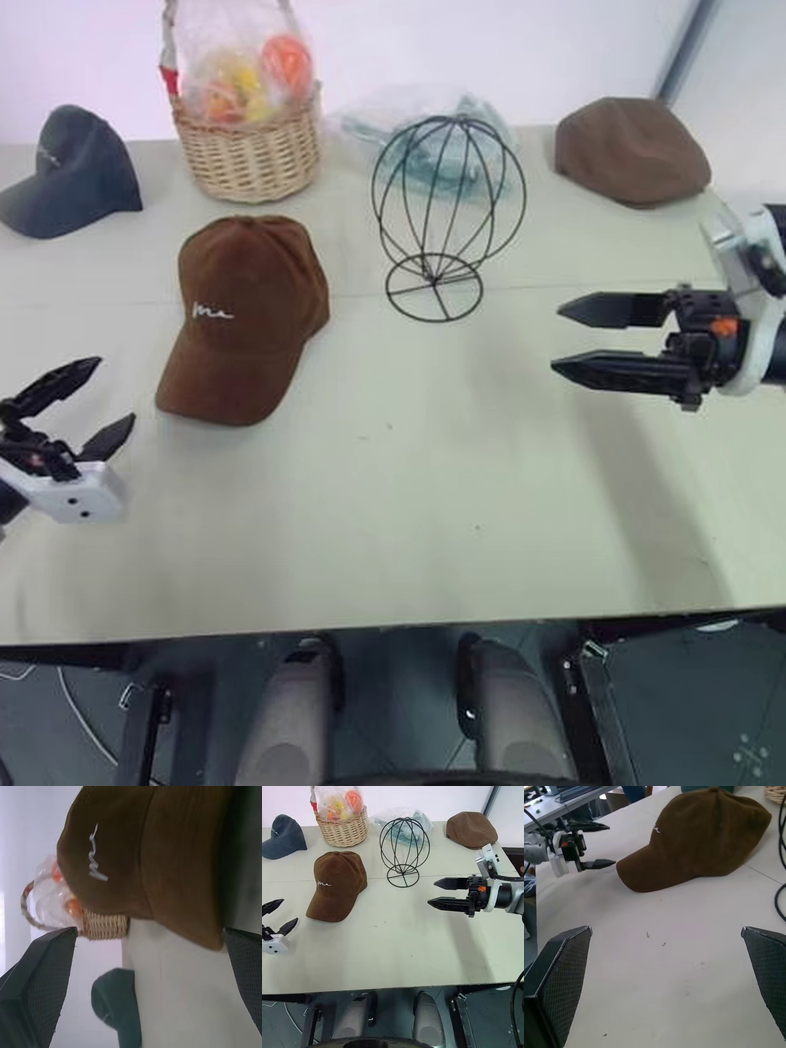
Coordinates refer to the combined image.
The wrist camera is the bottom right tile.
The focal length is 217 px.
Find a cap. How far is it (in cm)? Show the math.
Pixel: (709, 835)
Opposite edges: (656, 890), (736, 796)
Size in pixels = √((736 − 656)² + (890 − 796)²) = 123 px
Actual size ≈ 21.7 cm
Distance = focal length × actual size / size in pixels = 217 × 21.7 / 123 = 38.3 cm
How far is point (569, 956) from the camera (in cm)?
7.5
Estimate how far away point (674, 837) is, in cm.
37.2
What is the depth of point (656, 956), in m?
0.303
